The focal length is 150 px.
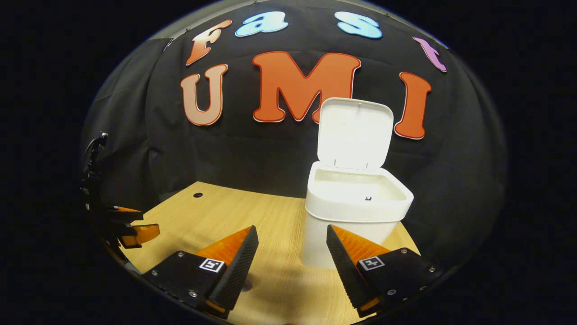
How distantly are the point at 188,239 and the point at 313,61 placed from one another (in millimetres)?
762

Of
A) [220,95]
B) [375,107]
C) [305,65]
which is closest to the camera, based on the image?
[375,107]

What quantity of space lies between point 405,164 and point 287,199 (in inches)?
20.41

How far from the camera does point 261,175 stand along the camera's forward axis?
58.9 centimetres

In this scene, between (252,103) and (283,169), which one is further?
(283,169)

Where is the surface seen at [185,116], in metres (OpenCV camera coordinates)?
(-0.487, -0.266, 0.511)

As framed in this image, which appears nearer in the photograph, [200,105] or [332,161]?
[332,161]

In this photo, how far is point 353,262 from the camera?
0.071 m

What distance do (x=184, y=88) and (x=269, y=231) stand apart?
2.564ft

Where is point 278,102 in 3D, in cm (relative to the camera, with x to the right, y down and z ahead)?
(-3.6, -23.4, 42.3)

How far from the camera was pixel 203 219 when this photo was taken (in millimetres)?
454

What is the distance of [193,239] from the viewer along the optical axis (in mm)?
338

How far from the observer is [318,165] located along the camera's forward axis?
34.4cm

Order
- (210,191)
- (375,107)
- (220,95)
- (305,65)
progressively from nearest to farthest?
(375,107) → (305,65) → (220,95) → (210,191)

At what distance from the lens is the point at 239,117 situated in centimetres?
47.5

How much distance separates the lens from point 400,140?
0.389m

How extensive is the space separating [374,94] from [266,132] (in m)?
0.398

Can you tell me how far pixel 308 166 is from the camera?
52.2 cm

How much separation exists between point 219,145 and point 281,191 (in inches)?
13.62

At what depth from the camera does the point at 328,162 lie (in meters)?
0.355

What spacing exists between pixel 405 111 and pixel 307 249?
1.809ft

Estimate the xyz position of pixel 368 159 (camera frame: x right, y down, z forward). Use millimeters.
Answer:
(200, -20, 328)

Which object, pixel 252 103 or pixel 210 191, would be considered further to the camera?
pixel 210 191
